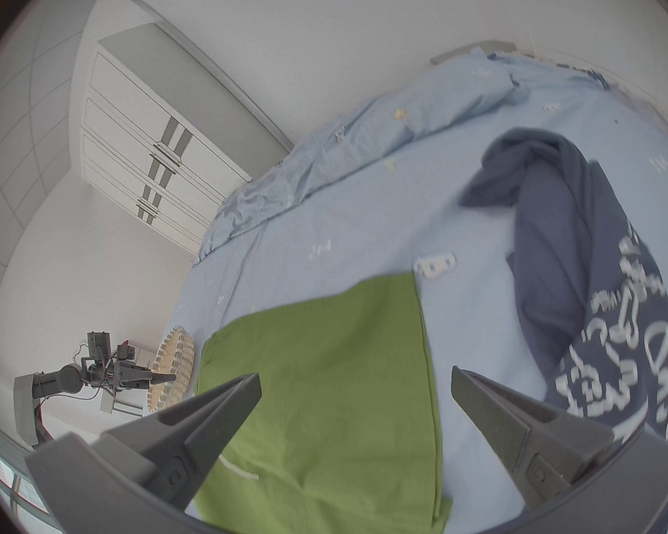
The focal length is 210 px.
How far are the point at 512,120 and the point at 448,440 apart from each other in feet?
1.635

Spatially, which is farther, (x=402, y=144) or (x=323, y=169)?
(x=323, y=169)

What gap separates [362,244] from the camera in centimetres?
31.8

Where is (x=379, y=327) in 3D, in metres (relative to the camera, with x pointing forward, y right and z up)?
(0.222, 0.050, -0.069)

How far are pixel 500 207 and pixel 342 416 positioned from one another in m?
0.303

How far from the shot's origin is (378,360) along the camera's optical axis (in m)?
0.203

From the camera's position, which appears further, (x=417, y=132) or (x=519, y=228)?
(x=417, y=132)

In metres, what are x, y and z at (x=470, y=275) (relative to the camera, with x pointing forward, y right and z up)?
(0.190, 0.144, -0.009)

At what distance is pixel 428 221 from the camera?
10.22 inches

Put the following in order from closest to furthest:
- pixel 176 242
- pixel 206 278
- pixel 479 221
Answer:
1. pixel 479 221
2. pixel 206 278
3. pixel 176 242

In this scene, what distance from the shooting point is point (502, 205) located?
0.638 feet

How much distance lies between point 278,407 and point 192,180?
63.17 inches

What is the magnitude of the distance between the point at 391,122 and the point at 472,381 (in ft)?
1.658

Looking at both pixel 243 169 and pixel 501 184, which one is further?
pixel 243 169

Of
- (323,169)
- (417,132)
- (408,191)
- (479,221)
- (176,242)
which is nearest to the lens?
(479,221)

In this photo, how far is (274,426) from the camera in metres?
0.200

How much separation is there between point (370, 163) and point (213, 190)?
4.380ft

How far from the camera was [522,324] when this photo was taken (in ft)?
0.441

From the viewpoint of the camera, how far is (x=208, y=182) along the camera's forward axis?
1.266 meters

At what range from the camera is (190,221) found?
65.01 inches

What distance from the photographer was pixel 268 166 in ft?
4.343

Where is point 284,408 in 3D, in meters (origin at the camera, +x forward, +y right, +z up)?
(0.212, -0.062, -0.168)

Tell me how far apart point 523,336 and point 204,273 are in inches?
42.02
